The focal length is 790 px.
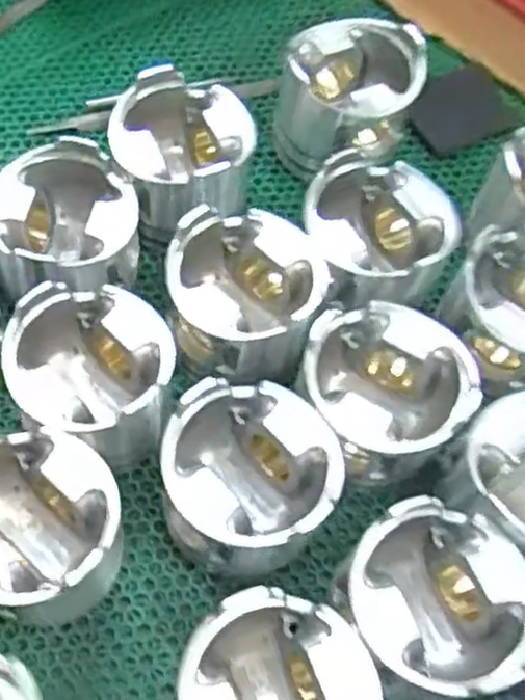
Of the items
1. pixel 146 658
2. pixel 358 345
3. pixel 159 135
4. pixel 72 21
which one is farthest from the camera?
pixel 72 21

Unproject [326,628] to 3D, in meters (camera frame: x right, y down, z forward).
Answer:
(0.038, 0.163, 0.454)

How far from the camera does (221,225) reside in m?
0.60

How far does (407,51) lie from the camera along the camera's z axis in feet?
2.22

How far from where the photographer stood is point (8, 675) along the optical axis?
1.221ft

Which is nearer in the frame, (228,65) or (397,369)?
(397,369)

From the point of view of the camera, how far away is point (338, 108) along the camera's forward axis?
65.8cm

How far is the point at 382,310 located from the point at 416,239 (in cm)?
9.1

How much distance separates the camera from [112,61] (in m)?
0.77

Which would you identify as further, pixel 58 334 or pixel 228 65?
pixel 228 65

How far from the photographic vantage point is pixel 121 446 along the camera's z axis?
0.54 meters

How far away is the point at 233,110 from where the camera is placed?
63.8 cm

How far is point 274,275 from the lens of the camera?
2.010 feet

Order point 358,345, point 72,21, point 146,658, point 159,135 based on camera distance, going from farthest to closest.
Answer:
point 72,21
point 159,135
point 358,345
point 146,658

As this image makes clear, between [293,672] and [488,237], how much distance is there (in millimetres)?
335

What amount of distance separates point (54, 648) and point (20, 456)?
0.437 feet

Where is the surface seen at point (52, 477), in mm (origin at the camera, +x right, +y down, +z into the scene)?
(-132, 80, 483)

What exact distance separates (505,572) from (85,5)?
0.64 meters

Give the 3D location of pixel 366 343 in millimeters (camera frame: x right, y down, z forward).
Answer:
(72, -4, 568)

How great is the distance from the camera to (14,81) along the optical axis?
75.3 cm

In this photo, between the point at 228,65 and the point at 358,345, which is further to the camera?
the point at 228,65

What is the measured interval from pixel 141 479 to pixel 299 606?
0.17m

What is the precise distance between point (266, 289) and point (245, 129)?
130 mm
